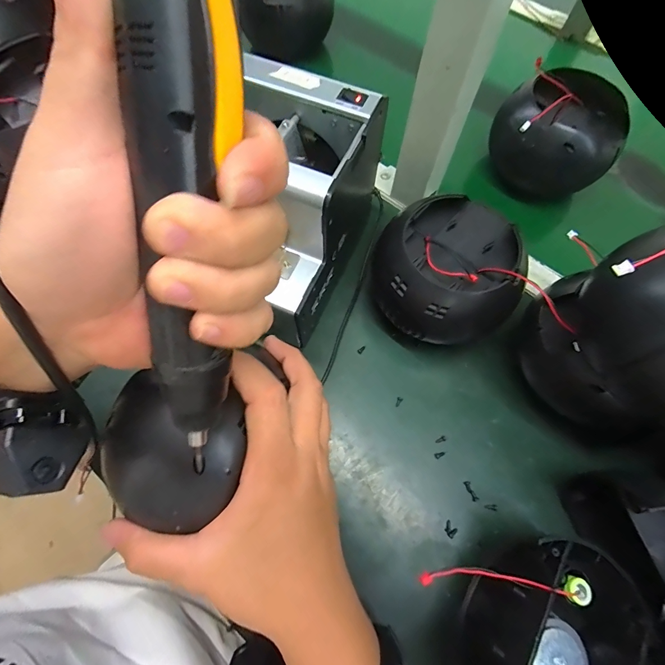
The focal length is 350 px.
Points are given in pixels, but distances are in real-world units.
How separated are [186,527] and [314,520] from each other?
0.070 meters

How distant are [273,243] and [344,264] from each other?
241 millimetres

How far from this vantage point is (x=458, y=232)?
0.309 m

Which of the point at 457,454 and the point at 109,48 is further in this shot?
the point at 457,454

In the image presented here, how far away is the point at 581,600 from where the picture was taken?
0.215 meters

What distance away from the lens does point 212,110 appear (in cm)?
10.6

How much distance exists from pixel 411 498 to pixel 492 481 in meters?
0.071

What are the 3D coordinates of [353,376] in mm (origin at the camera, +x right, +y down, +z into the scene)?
(19, 42, 336)

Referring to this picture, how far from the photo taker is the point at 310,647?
174mm

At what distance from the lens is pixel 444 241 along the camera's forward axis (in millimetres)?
308

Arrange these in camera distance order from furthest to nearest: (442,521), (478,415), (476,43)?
(478,415) > (442,521) > (476,43)

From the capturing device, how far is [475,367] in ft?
1.113

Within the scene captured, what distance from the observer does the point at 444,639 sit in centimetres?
25.3

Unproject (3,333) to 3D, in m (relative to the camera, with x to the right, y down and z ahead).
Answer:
(-0.141, 0.000, 0.152)

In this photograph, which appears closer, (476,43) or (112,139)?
(112,139)

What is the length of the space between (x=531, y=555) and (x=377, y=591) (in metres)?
0.116

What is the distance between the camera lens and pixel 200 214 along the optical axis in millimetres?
113

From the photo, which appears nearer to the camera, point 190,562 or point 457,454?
point 190,562

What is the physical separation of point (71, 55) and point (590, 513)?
1.277ft

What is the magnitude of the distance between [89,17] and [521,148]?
15.52 inches

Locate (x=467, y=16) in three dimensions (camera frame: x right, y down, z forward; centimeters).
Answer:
(8.9, -20.9, 23.4)

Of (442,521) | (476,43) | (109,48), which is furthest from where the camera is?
(442,521)

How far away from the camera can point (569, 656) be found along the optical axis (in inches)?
8.73
